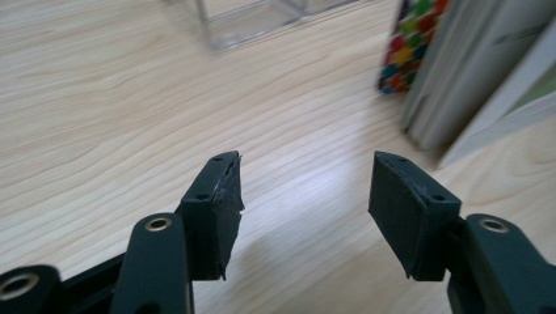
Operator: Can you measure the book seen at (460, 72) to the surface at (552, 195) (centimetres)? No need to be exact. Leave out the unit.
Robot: 7
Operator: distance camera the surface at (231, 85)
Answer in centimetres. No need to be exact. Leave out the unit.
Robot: 18
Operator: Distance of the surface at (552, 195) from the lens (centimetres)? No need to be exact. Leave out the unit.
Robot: 13
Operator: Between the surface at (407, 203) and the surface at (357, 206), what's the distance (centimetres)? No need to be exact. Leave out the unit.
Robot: 6
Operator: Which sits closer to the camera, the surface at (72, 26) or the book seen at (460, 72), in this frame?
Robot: book seen at (460, 72)
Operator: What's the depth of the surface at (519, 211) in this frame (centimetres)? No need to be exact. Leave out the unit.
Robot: 12
